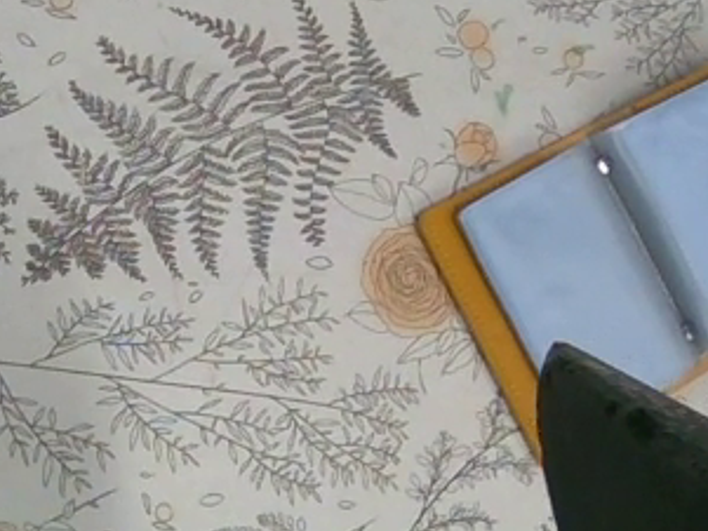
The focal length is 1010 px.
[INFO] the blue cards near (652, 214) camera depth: 39.1cm
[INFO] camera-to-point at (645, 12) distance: 42.0cm
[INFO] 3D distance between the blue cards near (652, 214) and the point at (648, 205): 0.4cm
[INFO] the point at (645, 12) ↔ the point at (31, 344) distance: 27.4cm
